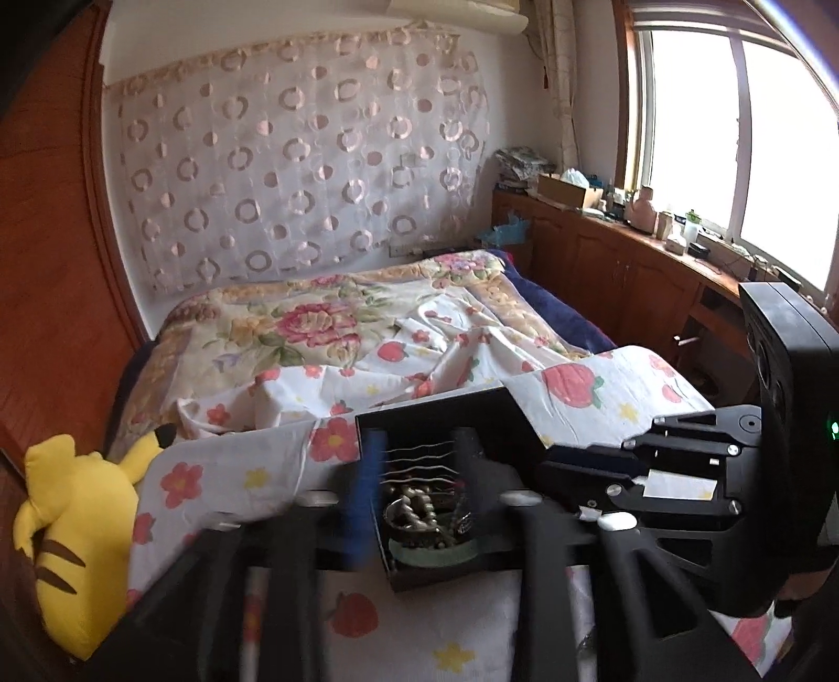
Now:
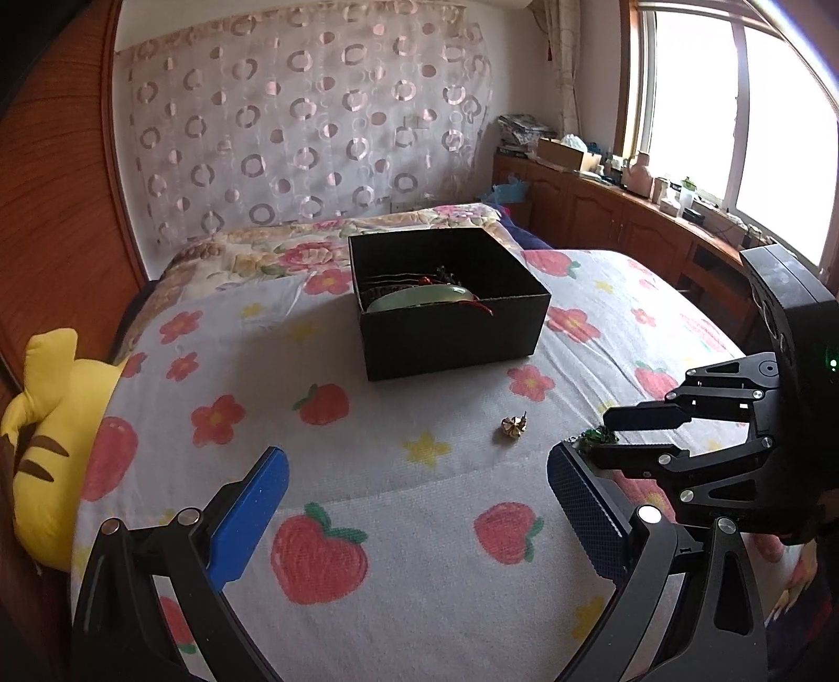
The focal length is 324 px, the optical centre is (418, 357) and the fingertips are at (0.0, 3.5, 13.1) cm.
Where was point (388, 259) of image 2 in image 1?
[401, 431]
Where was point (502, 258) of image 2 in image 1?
[529, 434]
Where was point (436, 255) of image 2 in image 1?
[454, 419]
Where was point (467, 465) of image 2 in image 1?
[489, 667]
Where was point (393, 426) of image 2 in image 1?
[421, 637]
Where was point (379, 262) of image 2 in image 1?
[391, 433]
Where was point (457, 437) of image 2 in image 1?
[481, 644]
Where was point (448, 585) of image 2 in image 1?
out of view
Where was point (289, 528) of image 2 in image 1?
out of view
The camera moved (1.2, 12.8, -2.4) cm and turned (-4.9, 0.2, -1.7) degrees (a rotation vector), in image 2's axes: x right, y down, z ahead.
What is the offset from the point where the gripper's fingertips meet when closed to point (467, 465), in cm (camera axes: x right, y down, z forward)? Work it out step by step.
Same point in image 1: (489, 667)
Lens distortion: too large to triangulate
Estimated depth ≈ 17.0 cm
Right of the camera ≈ 2.7 cm
Down from the camera ≈ 5.9 cm
From the fingertips = (right, down, depth) - fingertips = (2.7, 5.9, 17.0) - (0.0, 3.5, 13.1) = (2.7, 2.4, 3.9) cm
Would closing now pinch that exact spot? no
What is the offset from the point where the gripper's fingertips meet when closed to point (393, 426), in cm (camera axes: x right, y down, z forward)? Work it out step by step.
Same point in image 1: (421, 637)
Lens distortion: too large to triangulate
Estimated depth ≈ 18.9 cm
Right of the camera = (x - centre x) × depth / focal length = (393 - 418) × 18.9 / 324 = -1.5 cm
Down from the camera = (y - centre y) × depth / focal length = (426 - 357) × 18.9 / 324 = 4.0 cm
From the fingertips = (right, down, depth) - fingertips = (-1.5, 4.0, 18.9) - (0.0, 3.5, 13.1) = (-1.5, 0.5, 5.8) cm
Would closing now pinch that exact spot? no
